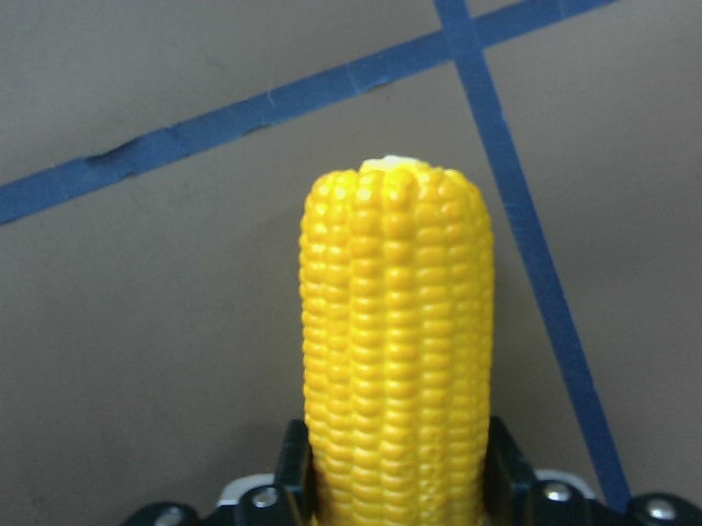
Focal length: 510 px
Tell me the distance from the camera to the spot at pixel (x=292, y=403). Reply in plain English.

The distance between the lens and the spot at pixel (x=292, y=403) is 160 mm.

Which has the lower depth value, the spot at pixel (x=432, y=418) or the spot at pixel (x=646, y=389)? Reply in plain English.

Looking at the spot at pixel (x=432, y=418) and the spot at pixel (x=646, y=389), what sits nearer the lens is the spot at pixel (x=432, y=418).

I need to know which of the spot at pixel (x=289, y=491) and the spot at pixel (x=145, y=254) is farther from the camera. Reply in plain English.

Of the spot at pixel (x=289, y=491) and the spot at pixel (x=145, y=254), the more distant from the viewpoint is the spot at pixel (x=145, y=254).

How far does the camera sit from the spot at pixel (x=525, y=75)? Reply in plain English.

The distance between the lens and the spot at pixel (x=525, y=75) is 163 mm.

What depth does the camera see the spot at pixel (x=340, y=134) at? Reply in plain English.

The estimated depth of the spot at pixel (x=340, y=134) from the camera is 156 mm.

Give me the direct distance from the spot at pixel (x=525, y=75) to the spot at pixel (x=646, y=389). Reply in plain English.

Taking depth into account, the spot at pixel (x=525, y=75) and the spot at pixel (x=646, y=389) are 117 mm apart.

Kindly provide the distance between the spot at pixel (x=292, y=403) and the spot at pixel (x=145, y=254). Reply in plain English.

The direct distance between the spot at pixel (x=292, y=403) and the spot at pixel (x=145, y=254) works out to 64 mm.

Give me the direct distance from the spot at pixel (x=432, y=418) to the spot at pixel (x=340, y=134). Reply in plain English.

The estimated distance from the spot at pixel (x=340, y=134) to the spot at pixel (x=432, y=418) is 87 mm.

